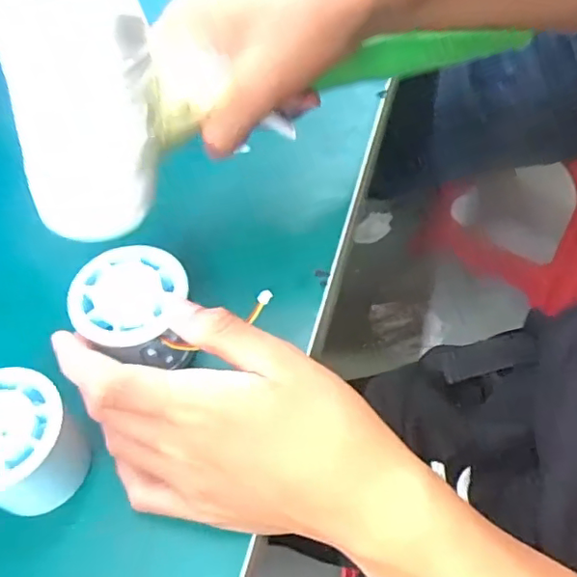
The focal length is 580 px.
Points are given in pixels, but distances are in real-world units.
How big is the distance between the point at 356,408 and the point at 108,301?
0.428 feet

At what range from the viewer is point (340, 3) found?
10.64 inches

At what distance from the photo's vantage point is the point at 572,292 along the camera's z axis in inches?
41.71

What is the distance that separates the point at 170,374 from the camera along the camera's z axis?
249 millimetres

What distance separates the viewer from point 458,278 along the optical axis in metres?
1.190

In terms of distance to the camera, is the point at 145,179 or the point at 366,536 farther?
the point at 145,179

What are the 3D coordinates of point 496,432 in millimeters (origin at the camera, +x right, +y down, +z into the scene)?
(145, 100, 406)

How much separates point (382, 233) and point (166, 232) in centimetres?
97.1

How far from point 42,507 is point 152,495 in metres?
0.059

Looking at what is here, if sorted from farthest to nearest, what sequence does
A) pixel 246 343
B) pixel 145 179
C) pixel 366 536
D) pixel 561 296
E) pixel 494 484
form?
1. pixel 561 296
2. pixel 494 484
3. pixel 145 179
4. pixel 246 343
5. pixel 366 536

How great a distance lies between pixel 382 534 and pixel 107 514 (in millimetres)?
138

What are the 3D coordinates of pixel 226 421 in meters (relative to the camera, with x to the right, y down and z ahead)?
(-0.025, 0.053, 0.234)

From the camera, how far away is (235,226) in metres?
0.378

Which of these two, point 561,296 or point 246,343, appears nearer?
point 246,343

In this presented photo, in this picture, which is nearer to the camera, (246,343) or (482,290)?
(246,343)

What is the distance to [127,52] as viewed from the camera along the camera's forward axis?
0.247 metres

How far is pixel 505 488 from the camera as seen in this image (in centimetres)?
37.5

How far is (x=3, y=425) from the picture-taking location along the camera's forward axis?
26.2 cm

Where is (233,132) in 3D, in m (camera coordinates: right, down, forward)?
(-0.027, -0.077, 0.288)

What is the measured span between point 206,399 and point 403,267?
1033mm

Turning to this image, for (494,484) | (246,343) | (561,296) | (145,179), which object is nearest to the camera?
(246,343)

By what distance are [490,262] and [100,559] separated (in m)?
1.046

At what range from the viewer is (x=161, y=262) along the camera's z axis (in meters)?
0.297
